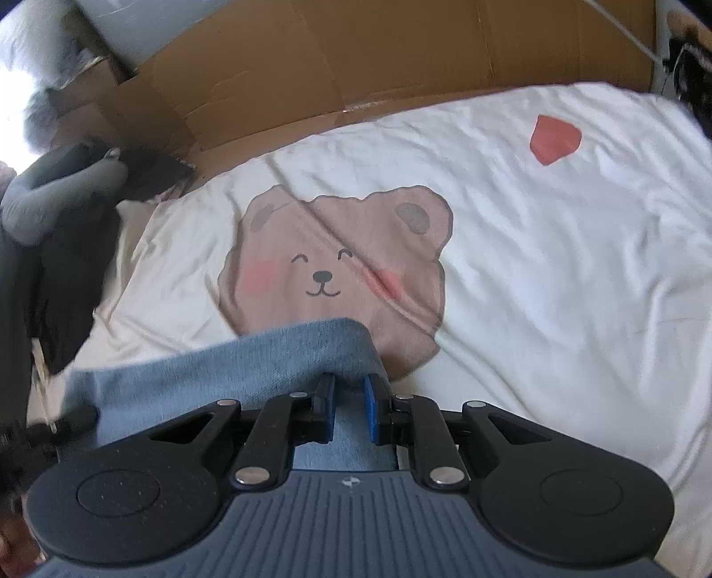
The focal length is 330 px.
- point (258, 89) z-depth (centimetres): 39.7
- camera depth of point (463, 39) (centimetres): 27.5
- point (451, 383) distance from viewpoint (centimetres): 18.0
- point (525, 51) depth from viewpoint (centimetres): 25.7
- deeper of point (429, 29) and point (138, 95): point (138, 95)
